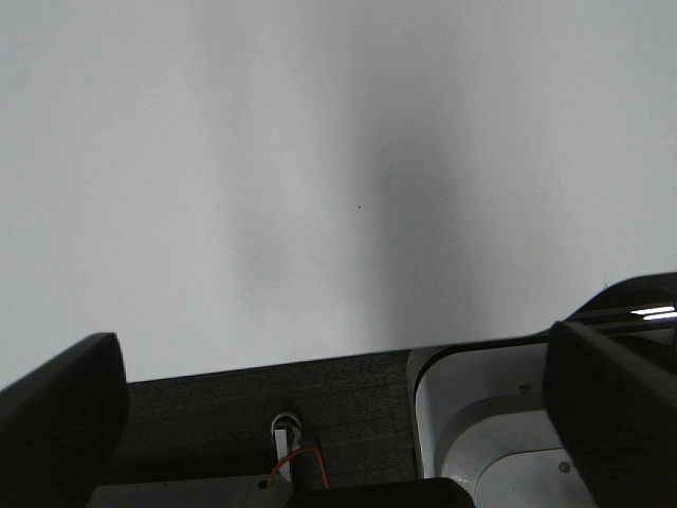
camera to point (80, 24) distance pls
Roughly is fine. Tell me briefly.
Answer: Its depth is about 27 cm.
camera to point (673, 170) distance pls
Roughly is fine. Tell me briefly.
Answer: Its depth is about 27 cm.
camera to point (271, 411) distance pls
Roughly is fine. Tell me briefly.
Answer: Its depth is about 117 cm.
